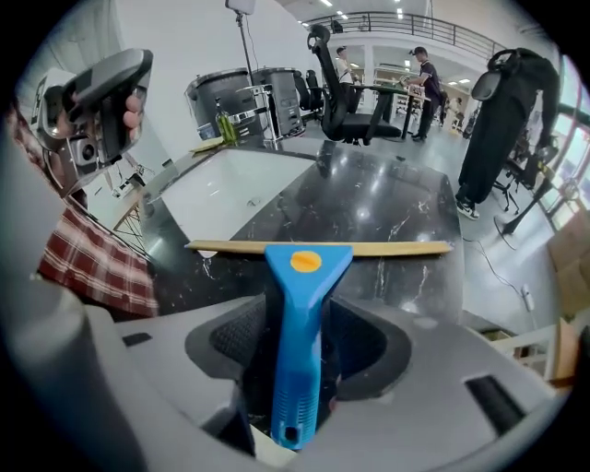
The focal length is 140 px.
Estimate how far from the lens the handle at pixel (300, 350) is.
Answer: approx. 8.8 centimeters
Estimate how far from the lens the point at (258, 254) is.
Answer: approx. 15.9 centimeters
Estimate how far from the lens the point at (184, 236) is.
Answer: approx. 19.5 centimeters
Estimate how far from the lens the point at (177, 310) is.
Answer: approx. 12.3 centimeters
